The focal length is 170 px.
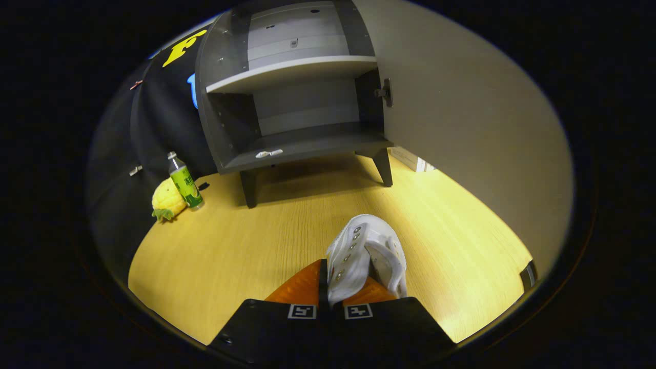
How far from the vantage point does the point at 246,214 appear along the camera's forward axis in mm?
346

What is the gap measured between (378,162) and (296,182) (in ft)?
0.70

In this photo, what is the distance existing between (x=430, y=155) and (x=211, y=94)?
38.5 cm

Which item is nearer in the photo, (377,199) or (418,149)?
(418,149)

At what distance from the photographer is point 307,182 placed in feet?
1.40

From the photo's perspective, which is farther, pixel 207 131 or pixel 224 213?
pixel 224 213

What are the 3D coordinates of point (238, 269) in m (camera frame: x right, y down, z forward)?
(-0.158, 0.150, 0.220)

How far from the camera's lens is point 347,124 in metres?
0.47

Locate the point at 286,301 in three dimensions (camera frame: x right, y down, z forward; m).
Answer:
(-0.027, 0.074, 0.076)

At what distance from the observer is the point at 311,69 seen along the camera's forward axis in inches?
9.50

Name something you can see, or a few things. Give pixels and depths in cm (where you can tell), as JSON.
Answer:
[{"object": "green-labelled bottle", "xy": [183, 181]}, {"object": "wooden floor", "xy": [246, 241], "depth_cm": 27.5}, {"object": "white shoe", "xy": [367, 254]}, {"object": "shoe cabinet", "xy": [297, 103], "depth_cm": 46.4}, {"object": "yellow pineapple-shaped toy", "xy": [166, 200]}]

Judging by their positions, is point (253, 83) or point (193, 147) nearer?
point (253, 83)

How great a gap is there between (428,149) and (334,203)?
0.716ft

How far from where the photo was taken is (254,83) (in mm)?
260

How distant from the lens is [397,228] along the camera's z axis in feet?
0.86

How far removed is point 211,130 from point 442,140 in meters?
0.37

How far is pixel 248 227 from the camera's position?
310mm

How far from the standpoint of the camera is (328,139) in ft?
1.12
